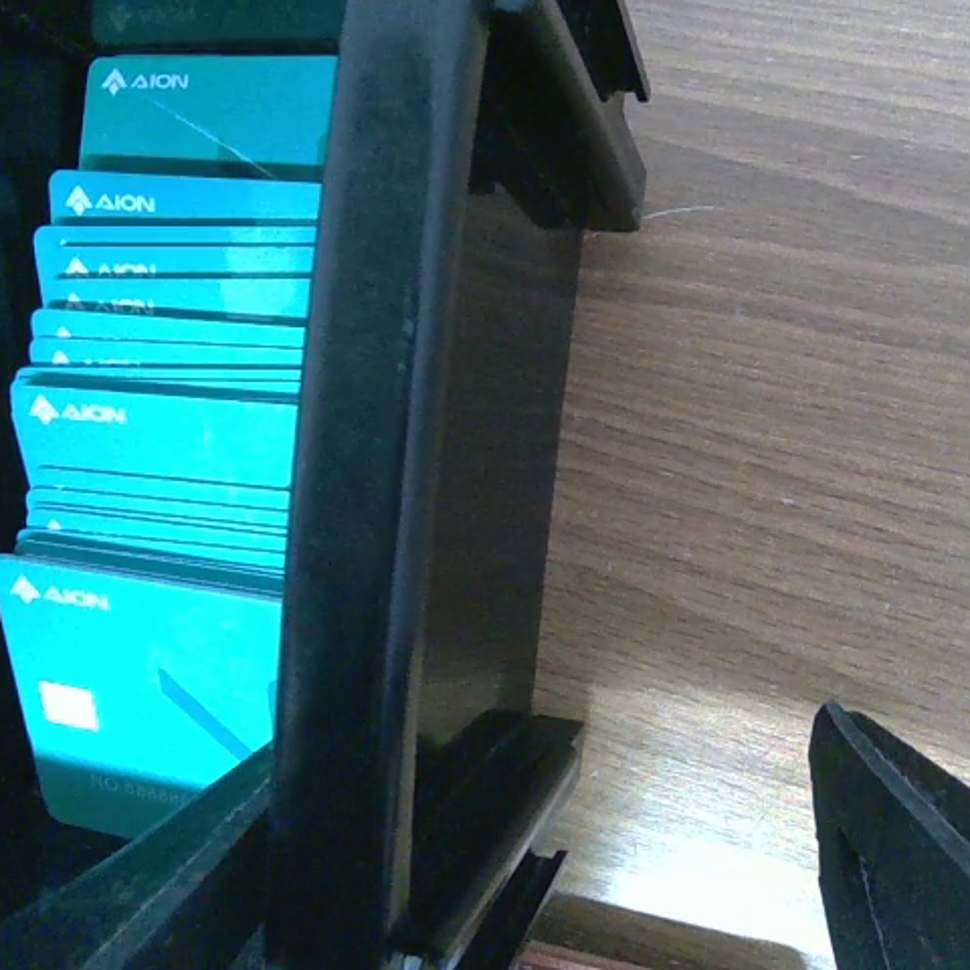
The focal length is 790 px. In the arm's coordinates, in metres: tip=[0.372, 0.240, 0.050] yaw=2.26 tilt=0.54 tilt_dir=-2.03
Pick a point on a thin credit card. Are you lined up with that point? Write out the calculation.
Thin credit card: at (83, 197)
Going straight down, the gripper lands at: (636, 692)
Gap right in the image: about -0.088 m
Gap up in the image: about 0.082 m
Image right, in the arm's axes = (cos(yaw), sin(yaw)) = (cos(2.26), sin(2.26)) = (-0.636, 0.772)
Image up, in the arm's axes = (-sin(yaw), cos(yaw)) = (-0.772, -0.636)
Move = gap right * image right + gap up * image up = -0.088 * (-0.636, 0.772) + 0.082 * (-0.772, -0.636) = (-0.007, -0.120) m
Goal = tip + move = (0.372, 0.240) + (-0.007, -0.120) = (0.365, 0.120) m
Distance to move = sqrt((-0.007)^2 + (-0.120)^2) = 0.120 m
Lined up (within 0.02 m)? 0.120 >= 0.02, so no
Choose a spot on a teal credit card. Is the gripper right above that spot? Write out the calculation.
Teal credit card: at (209, 112)
Going straight down, the gripper lands at: (636, 692)
Gap right in the image: about -0.065 m
Gap up in the image: about 0.095 m
Image right, in the arm's axes = (cos(yaw), sin(yaw)) = (cos(2.26), sin(2.26)) = (-0.636, 0.772)
Image up, in the arm's axes = (-sin(yaw), cos(yaw)) = (-0.772, -0.636)
Move = gap right * image right + gap up * image up = -0.065 * (-0.636, 0.772) + 0.095 * (-0.772, -0.636) = (-0.032, -0.111) m
Goal = tip + move = (0.372, 0.240) + (-0.032, -0.111) = (0.340, 0.129) m
Distance to move = sqrt((-0.032)^2 + (-0.111)^2) = 0.116 m
Lined up (within 0.02 m)? 0.116 >= 0.02, so no
